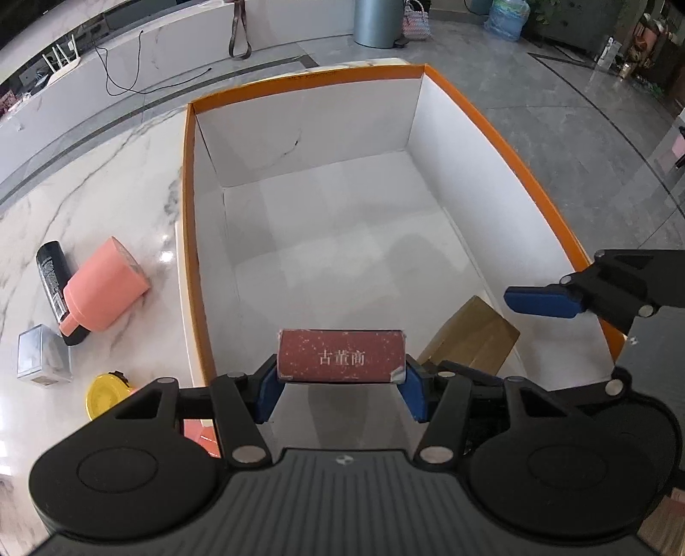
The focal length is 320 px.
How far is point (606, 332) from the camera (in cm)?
13.9
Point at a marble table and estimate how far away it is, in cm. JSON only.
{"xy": [107, 193], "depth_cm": 30.6}
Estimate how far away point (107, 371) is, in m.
0.221
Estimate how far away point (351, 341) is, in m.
0.125
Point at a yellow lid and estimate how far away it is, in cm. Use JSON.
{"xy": [105, 396], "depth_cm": 19.2}
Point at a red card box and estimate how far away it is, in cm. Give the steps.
Pixel: (341, 356)
Opposite edges: (277, 355), (405, 357)
Span in pixels = √((405 - 277)² + (357 - 355)²) = 128 px
Real span ≈ 5.1 cm
Distance = focal length × real span / span in pixels = 320 × 5.1 / 128 = 12.8 cm
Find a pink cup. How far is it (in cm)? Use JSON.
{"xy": [105, 287], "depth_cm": 20.6}
